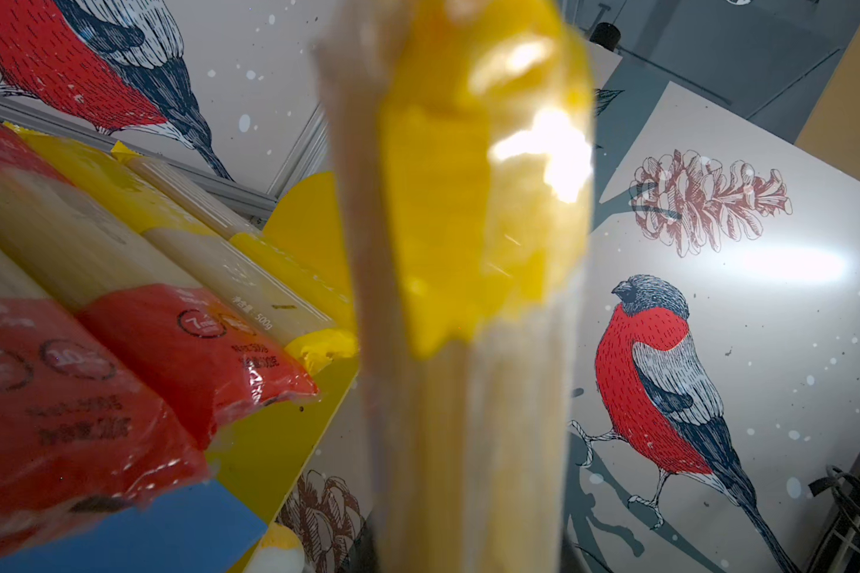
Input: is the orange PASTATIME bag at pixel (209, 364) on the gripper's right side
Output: No.
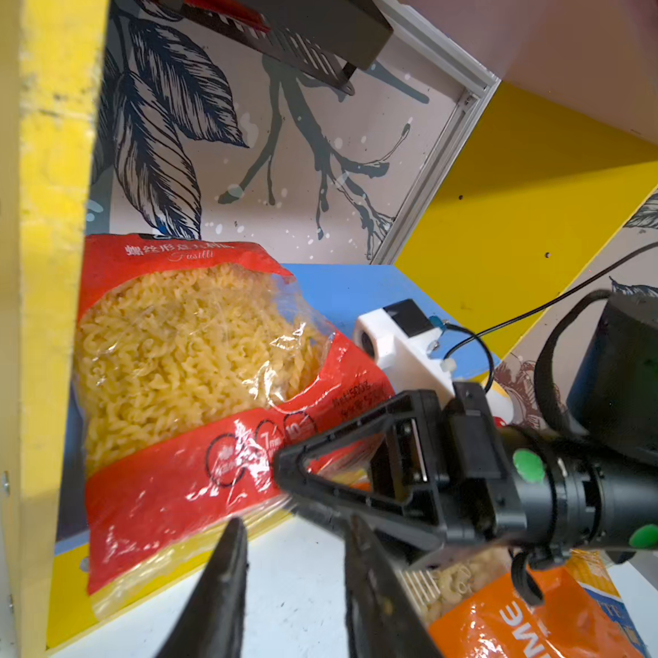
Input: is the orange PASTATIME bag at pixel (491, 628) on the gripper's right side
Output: Yes.
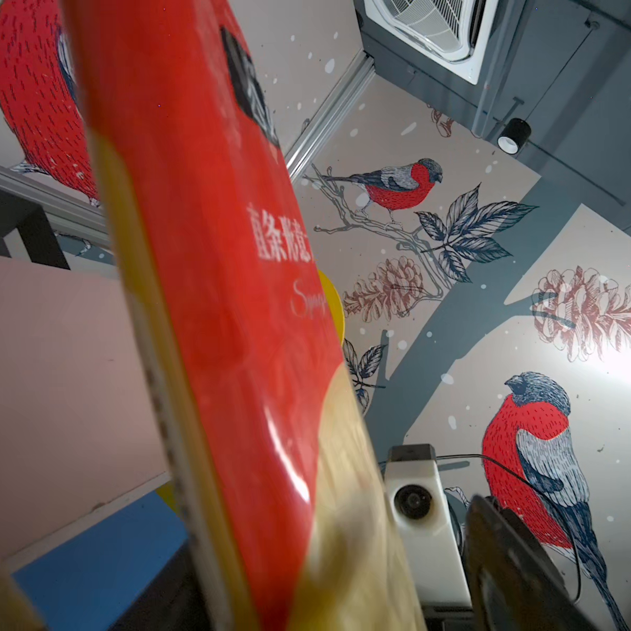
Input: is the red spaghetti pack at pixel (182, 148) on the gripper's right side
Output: No.
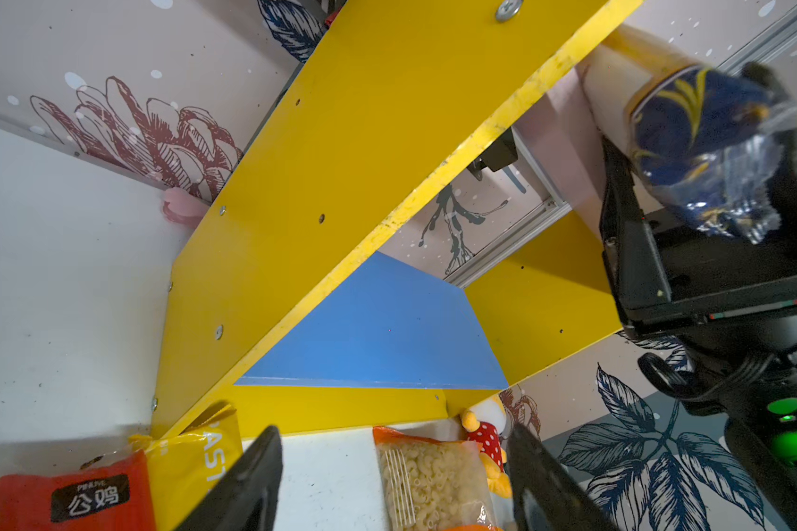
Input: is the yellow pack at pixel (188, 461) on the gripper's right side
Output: No.
